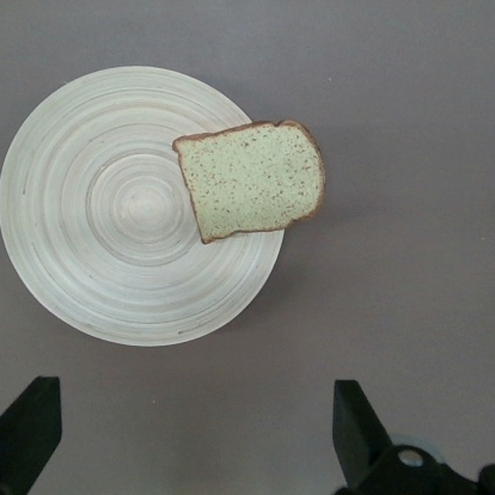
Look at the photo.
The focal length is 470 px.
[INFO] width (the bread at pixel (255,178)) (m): 0.142
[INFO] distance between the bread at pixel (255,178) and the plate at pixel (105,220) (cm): 17.6
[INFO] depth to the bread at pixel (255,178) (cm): 46.4
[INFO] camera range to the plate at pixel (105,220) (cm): 51.6
